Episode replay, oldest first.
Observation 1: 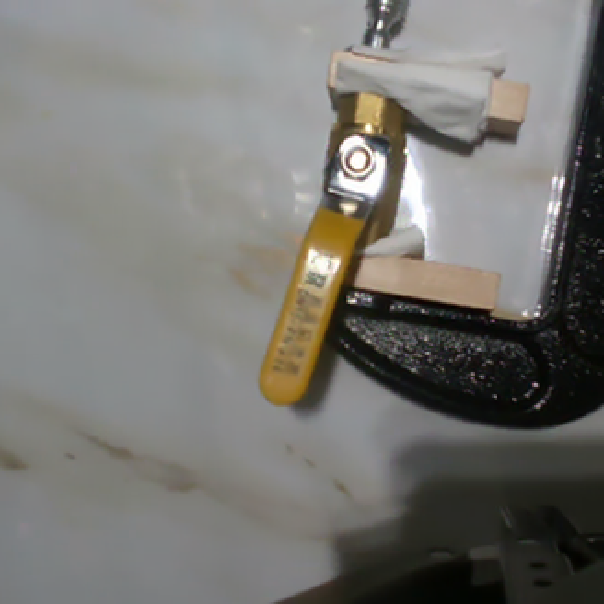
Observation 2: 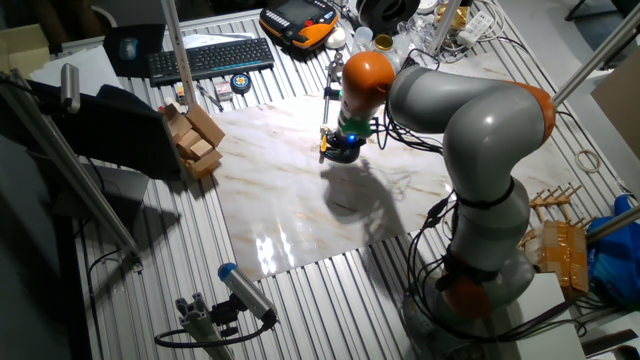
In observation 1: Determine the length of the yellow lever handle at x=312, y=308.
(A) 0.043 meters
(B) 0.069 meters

B

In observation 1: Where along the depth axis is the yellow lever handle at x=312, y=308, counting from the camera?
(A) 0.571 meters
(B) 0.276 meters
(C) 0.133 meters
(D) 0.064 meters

B

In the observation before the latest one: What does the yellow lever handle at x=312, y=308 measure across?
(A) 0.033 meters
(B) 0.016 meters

B

